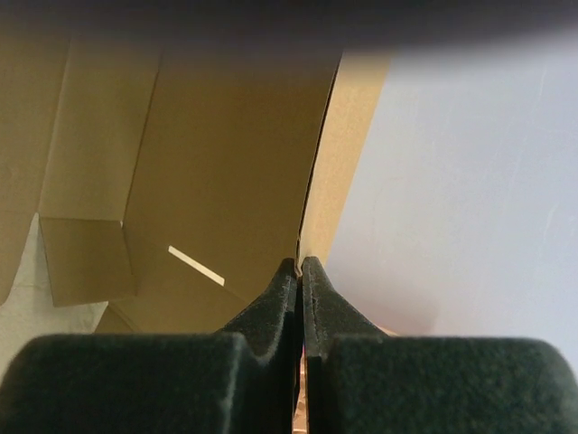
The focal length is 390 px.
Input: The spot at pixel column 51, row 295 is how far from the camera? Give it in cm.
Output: It's roughly 24.4cm from the lens.
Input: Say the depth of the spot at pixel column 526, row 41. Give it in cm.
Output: 40.3cm or so.
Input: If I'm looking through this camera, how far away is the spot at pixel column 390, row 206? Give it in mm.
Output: Looks like 534mm.
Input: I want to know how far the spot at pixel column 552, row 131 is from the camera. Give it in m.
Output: 0.409m from the camera.
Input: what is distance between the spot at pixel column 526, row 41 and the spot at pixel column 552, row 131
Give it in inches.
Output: ~3.9in
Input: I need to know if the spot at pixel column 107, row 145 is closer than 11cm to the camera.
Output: no
